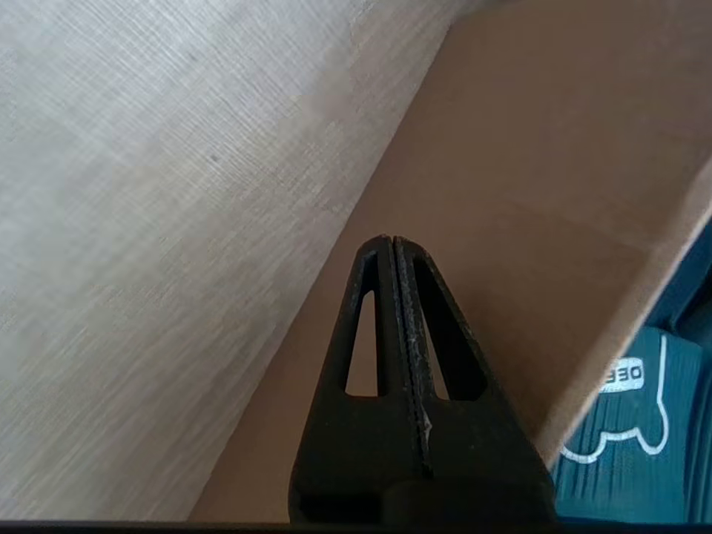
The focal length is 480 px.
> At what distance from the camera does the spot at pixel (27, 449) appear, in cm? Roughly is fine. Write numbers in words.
Nineteen centimetres
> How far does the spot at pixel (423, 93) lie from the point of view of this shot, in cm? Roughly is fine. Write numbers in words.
Nineteen centimetres
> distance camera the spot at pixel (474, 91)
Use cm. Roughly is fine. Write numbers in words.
Seventeen centimetres
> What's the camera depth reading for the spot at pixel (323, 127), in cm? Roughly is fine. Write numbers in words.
Eighteen centimetres
